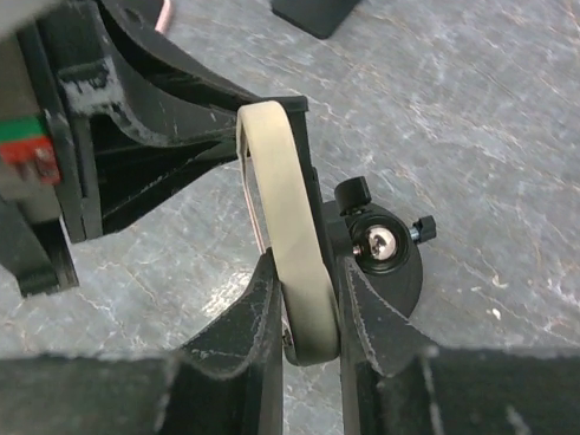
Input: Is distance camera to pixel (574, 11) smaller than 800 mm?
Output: Yes
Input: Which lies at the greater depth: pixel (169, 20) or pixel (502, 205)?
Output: pixel (169, 20)
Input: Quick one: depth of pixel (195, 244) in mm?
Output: 386
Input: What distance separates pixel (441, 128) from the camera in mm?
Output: 397
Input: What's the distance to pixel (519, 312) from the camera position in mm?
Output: 345
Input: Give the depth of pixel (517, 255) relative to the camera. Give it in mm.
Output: 358
